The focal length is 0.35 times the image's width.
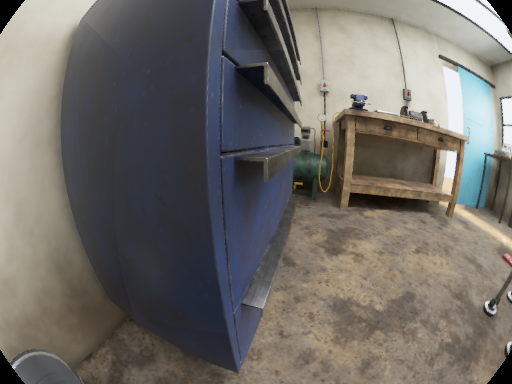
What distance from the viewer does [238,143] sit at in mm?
181

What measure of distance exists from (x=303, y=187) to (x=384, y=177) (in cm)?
103.9

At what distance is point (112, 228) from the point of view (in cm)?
20.9

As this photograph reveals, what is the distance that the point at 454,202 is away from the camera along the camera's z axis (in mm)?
1074

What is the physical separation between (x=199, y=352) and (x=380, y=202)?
206.5 centimetres

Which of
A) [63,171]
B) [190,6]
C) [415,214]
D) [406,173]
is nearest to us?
[190,6]

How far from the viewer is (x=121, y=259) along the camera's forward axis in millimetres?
228

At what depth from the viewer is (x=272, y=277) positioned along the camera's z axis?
287 millimetres

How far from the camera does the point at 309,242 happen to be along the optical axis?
101.8 cm

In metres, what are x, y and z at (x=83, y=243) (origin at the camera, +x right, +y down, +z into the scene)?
(-0.457, 0.136, 0.310)

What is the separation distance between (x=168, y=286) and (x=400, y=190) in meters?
1.835

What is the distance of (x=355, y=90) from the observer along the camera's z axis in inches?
64.56

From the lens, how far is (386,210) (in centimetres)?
144.6

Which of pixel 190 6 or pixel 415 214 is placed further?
pixel 415 214

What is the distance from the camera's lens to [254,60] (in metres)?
0.197

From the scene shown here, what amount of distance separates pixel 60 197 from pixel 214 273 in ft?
1.509

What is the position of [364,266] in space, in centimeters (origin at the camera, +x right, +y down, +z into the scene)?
(55.1, 37.8, 75.2)

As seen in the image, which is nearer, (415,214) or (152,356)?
(152,356)

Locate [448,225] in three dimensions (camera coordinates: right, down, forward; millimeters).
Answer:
(1817, 316, 988)

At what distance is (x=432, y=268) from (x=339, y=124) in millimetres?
1620

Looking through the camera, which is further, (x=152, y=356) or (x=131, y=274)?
(x=152, y=356)

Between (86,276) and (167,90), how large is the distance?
0.562 m

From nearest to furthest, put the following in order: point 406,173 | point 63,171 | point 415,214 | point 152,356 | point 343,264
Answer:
point 63,171 → point 152,356 → point 343,264 → point 415,214 → point 406,173
